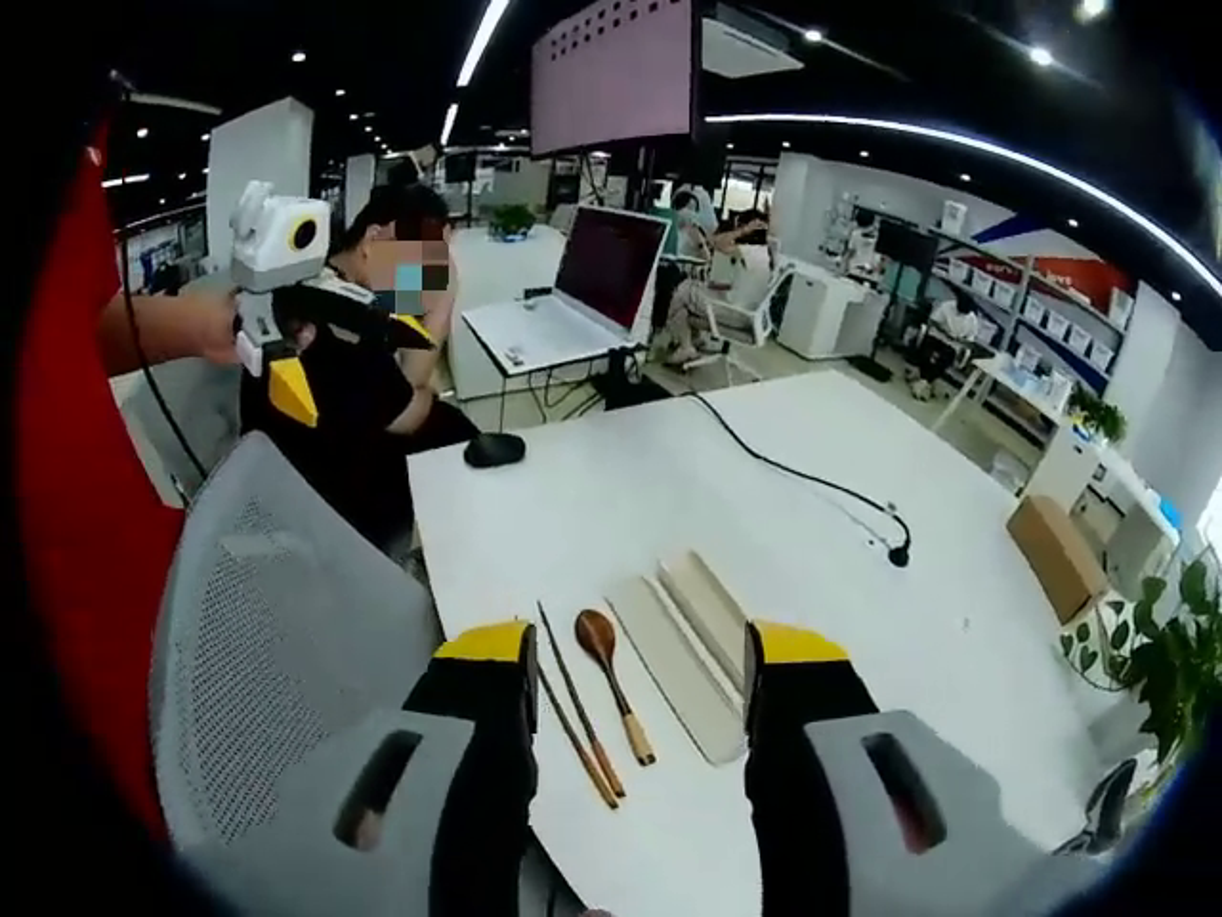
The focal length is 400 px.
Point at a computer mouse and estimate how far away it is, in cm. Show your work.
Location: (493, 449)
Opposite edges: (464, 451), (524, 451)
Size in the image = 524 − 464 = 60 px
True size ≈ 9.5 cm
Distance from the camera = focal length × true size / size in the image = 400 × 9.5 / 60 = 63.3 cm
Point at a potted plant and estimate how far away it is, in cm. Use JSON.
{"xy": [510, 224], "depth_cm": 271.2}
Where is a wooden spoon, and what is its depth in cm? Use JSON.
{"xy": [596, 631], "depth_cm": 39.2}
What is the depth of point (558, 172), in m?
3.819
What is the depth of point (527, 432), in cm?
68.7
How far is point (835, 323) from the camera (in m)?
3.507
